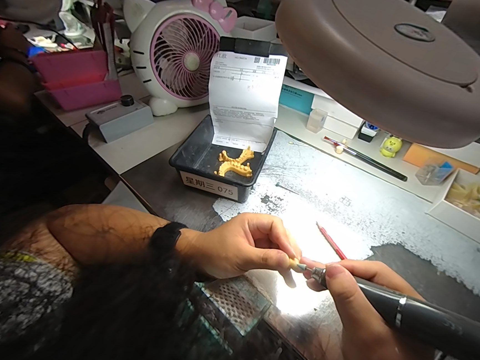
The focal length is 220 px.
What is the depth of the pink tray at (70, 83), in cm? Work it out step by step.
Endpoints: (31, 59), (121, 94)
Actual size: about 25.4 cm
Apparent size = sqrt((121 - 31)^2 + (94 - 59)^2) = 97 px
Distance from the camera = focal length * actual size / apparent size = 220 * 25.4 / 97 = 57.6 cm
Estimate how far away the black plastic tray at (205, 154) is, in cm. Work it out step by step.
Endpoints: (178, 147), (259, 174)
Actual size: about 17.5 cm
Apparent size = sqrt((259 - 178)^2 + (174 - 147)^2) = 85 px
Distance from the camera = focal length * actual size / apparent size = 220 * 17.5 / 85 = 45.3 cm
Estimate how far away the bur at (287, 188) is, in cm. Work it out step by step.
Endpoints: (275, 184), (299, 194)
Actual size: about 5.2 cm
Apparent size = sqrt((299 - 275)^2 + (194 - 184)^2) = 26 px
Distance from the camera = focal length * actual size / apparent size = 220 * 5.2 / 26 = 44.0 cm
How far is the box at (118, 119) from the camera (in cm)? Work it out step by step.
Endpoints: (83, 137), (149, 106)
Actual size: about 18.3 cm
Apparent size = sqrt((149 - 83)^2 + (137 - 106)^2) = 73 px
Distance from the camera = focal length * actual size / apparent size = 220 * 18.3 / 73 = 55.2 cm
